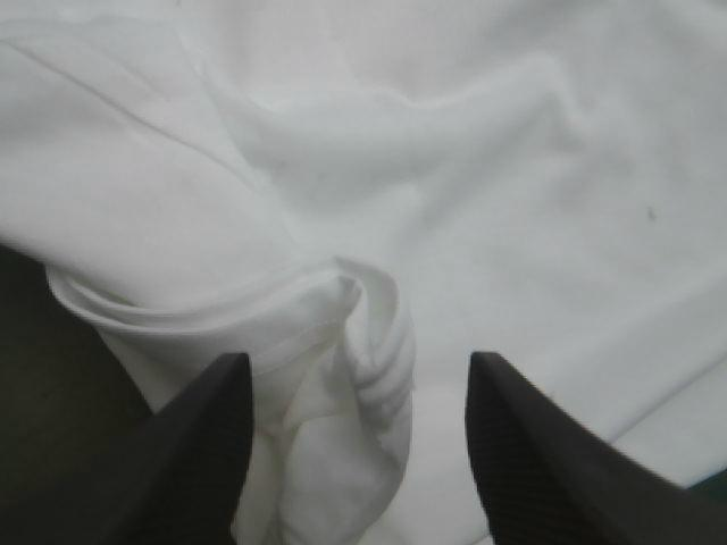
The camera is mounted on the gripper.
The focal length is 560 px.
As far as I can tell, the spot at [499, 453] is 10cm from the camera.
Measured from the camera, the farther of the spot at [124, 204] and the spot at [341, 253] is the spot at [341, 253].
From where the picture was taken, the spot at [398, 243] is about 19cm away.
The spot at [470, 68] has a depth from the camera of 19cm.
The spot at [617, 87] and the spot at [256, 190] differ in depth, and the closer of them is the spot at [256, 190].
distance from the spot at [499, 453] to the spot at [341, 253] is roughly 9cm
Taking depth into account, the spot at [256, 190] and the spot at [617, 87] are 13cm apart.
